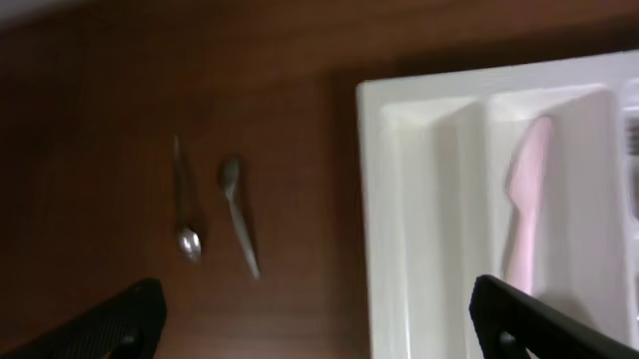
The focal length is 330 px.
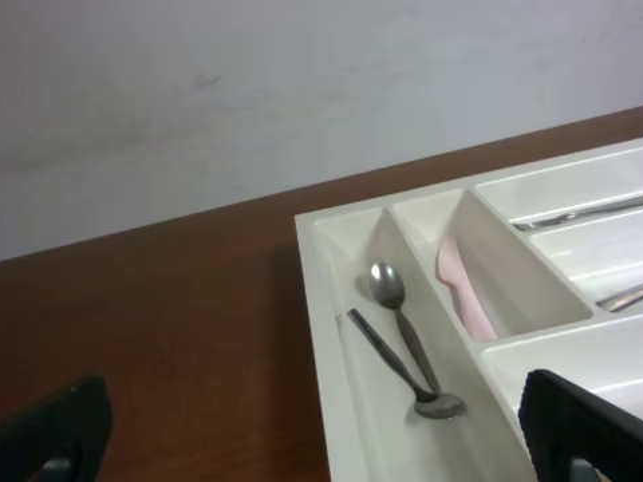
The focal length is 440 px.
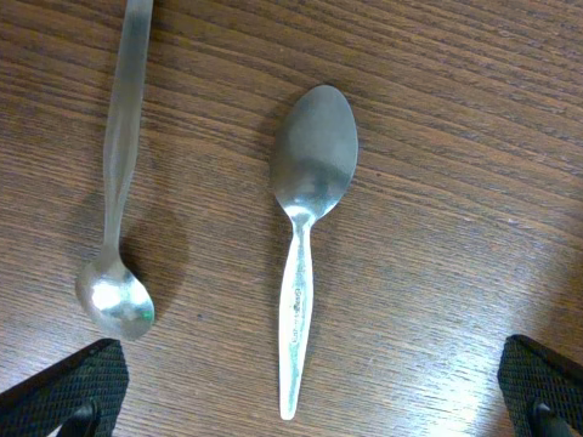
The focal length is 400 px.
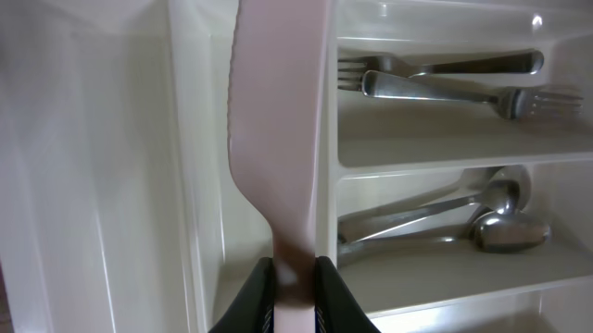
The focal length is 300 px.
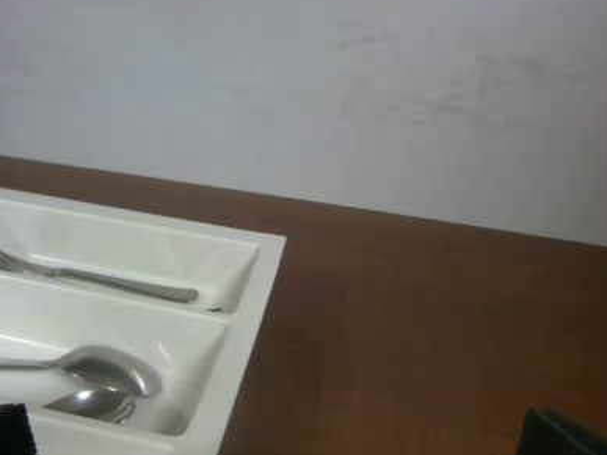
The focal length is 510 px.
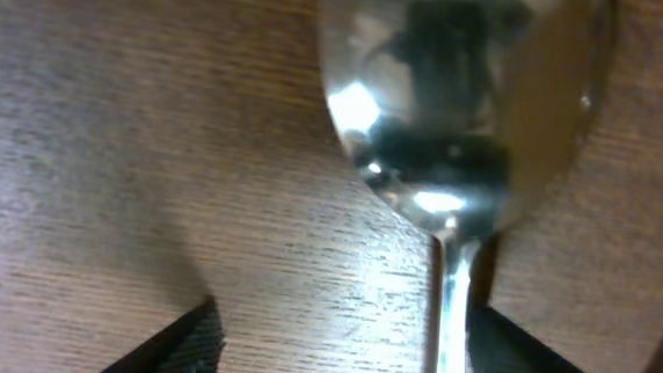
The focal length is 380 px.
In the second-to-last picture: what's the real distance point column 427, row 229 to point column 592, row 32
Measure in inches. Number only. 10.1
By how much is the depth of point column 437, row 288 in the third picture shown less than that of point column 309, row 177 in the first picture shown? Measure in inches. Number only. 7.2
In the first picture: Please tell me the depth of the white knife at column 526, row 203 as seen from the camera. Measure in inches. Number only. 10.8
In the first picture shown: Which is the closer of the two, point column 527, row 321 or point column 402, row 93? point column 527, row 321
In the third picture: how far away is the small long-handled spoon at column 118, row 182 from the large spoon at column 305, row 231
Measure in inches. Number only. 2.5
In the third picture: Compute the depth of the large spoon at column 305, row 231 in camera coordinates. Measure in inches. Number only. 5.3
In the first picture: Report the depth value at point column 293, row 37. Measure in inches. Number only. 13.3
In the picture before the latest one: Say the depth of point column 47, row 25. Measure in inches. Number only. 22.5
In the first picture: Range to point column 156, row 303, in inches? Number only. 3.6
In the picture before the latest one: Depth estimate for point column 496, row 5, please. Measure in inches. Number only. 20.9
